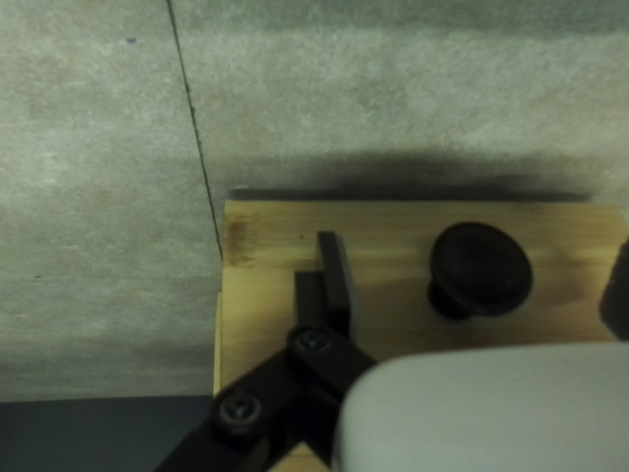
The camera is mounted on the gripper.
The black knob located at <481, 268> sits 160 millimetres from the camera.
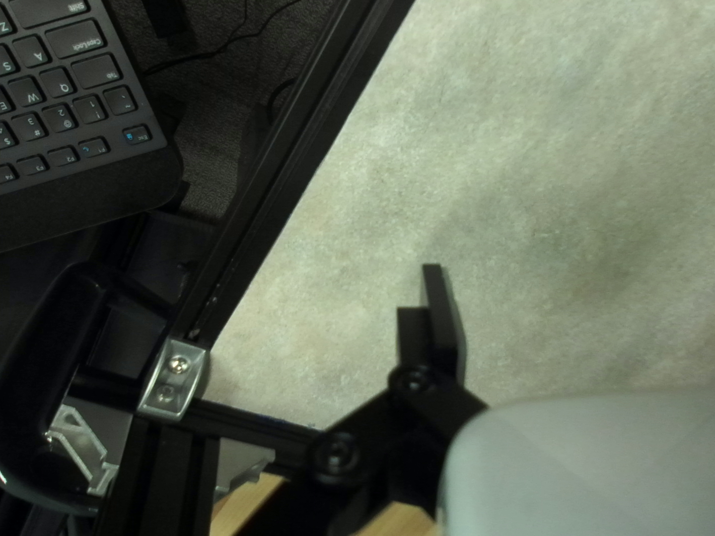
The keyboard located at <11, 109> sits 324 millimetres from the camera.
